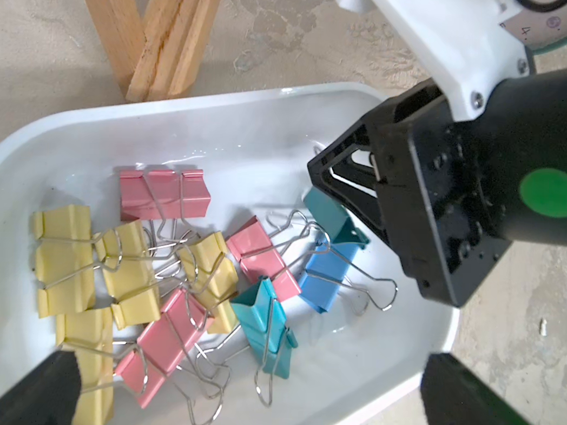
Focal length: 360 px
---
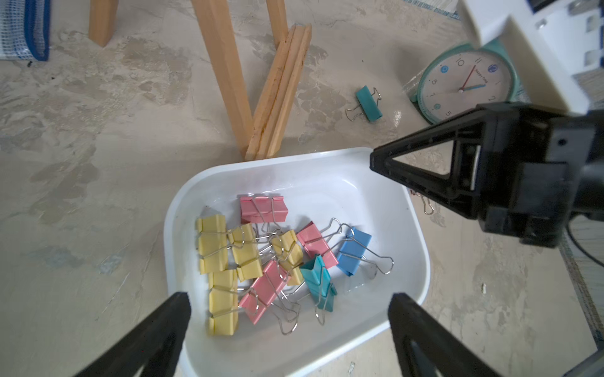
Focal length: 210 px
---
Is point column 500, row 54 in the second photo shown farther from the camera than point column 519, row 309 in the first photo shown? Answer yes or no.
no
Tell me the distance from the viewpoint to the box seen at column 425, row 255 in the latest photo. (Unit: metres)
0.224
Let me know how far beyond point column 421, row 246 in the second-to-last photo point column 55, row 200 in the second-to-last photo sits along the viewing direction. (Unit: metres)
0.065
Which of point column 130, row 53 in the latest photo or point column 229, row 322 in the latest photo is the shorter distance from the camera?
point column 229, row 322 in the latest photo
